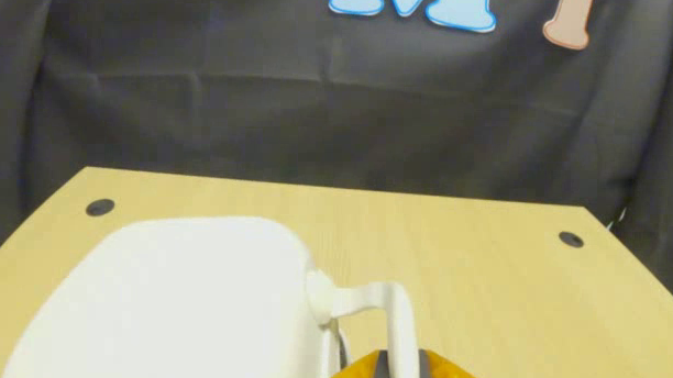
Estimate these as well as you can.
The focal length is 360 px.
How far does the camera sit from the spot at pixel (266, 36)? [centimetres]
78.5
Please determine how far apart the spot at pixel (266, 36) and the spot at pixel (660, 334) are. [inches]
42.3
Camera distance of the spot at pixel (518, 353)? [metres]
0.347
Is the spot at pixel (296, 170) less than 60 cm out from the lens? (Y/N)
N
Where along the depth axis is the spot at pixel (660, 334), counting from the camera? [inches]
13.1
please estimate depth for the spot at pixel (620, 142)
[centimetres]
72.7
